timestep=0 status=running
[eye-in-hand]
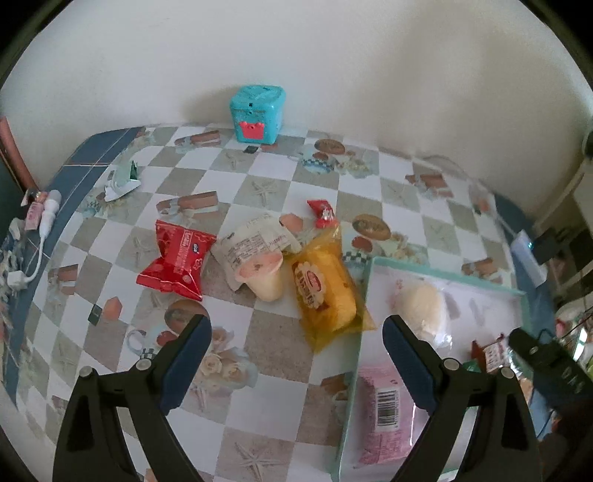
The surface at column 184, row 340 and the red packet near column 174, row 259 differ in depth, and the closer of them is the surface at column 184, row 340.
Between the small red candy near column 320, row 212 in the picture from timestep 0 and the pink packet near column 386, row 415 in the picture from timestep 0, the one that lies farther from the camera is the small red candy.
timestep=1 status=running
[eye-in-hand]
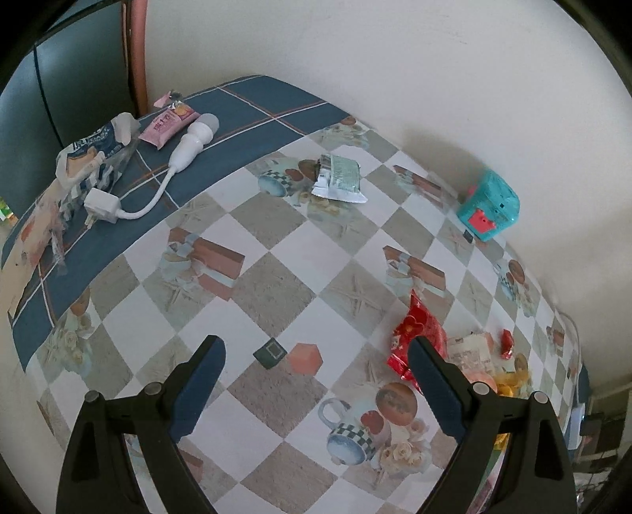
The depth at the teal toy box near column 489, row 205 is 27.9 centimeters.
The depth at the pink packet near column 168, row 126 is 26.2 centimeters.
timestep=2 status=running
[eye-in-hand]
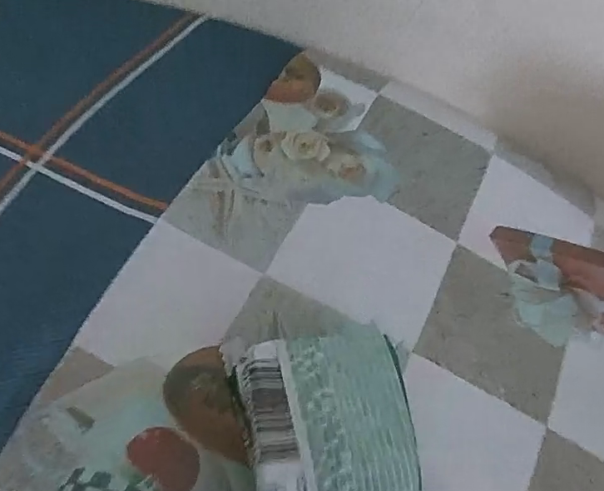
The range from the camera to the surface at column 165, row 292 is 19.1 centimeters.
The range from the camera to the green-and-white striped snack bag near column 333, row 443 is 14.2 centimeters.
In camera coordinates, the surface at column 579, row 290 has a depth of 22.5 centimeters.
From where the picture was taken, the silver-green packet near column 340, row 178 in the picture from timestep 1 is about 27.4 centimeters away.
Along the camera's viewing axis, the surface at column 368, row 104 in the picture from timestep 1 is 37.5 centimeters out.
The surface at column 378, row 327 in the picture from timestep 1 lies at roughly 23.4 centimeters from the camera.
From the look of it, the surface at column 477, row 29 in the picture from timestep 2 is 23.9 centimeters from the camera.
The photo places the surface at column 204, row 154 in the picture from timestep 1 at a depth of 28.3 centimeters.
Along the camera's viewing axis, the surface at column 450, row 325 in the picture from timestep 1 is 25.4 centimeters out.
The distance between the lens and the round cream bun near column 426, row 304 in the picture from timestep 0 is 18.8 centimeters.
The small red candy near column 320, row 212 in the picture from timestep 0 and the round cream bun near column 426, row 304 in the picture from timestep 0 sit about 15.6 centimeters from each other.
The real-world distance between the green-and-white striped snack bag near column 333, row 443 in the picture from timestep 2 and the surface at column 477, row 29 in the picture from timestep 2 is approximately 21.5 centimeters.
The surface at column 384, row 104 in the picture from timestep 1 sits 35.7 centimeters from the camera.
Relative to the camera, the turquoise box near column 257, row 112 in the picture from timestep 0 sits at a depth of 29.1 centimeters.
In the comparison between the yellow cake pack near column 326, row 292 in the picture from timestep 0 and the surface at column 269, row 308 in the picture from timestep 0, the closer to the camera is the yellow cake pack near column 326, row 292 in the picture from timestep 0.
